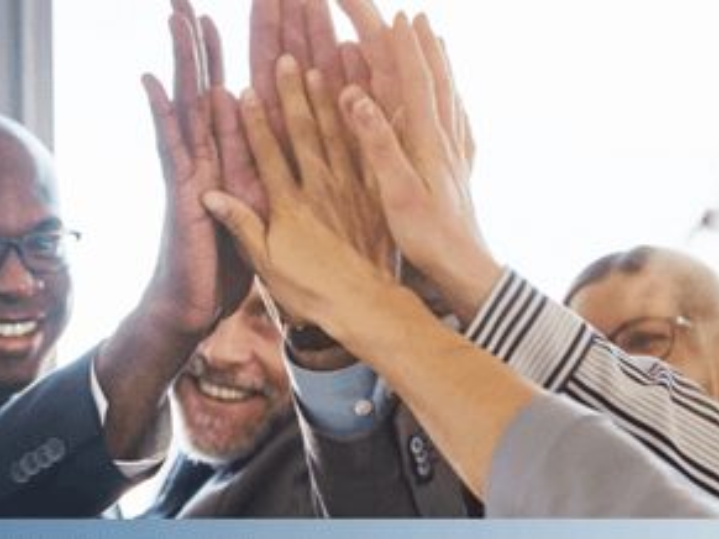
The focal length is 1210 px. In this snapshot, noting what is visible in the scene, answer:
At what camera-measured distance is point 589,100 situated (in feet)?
4.99

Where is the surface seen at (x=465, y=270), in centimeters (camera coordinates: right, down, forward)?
(12, 0, 145)

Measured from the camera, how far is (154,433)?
4.80 feet

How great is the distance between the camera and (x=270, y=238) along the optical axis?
4.74ft

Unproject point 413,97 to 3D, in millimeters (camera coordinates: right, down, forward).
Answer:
(62, -203, 1460)

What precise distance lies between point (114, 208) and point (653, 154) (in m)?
0.64

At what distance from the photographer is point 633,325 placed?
1.48m

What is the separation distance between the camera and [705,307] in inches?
58.9

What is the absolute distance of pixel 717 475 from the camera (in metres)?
1.45

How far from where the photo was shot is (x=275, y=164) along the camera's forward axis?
1450mm

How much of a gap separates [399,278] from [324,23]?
32 cm

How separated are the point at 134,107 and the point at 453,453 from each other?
564 mm

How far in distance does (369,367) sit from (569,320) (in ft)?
0.77

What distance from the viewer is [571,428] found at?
1.42m

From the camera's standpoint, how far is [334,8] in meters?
1.49

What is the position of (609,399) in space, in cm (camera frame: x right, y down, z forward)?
(28, 15, 145)

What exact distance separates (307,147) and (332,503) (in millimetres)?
428

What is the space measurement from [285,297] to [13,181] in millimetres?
368
